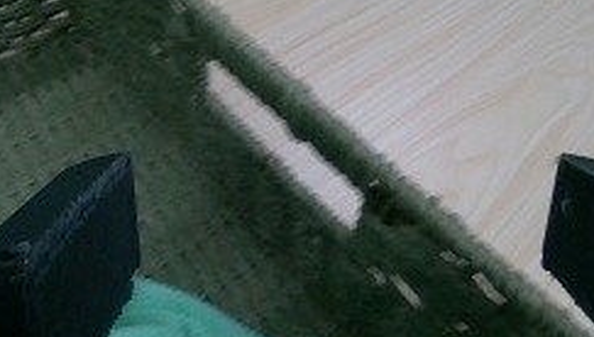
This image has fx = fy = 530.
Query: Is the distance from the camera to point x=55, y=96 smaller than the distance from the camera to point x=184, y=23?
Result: No
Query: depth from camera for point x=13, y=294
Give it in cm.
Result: 6.4
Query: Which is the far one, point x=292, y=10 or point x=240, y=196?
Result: point x=292, y=10
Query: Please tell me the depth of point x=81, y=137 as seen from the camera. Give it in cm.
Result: 27.9
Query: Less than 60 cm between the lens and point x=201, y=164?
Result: Yes
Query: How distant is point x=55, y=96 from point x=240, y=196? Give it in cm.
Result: 13.0
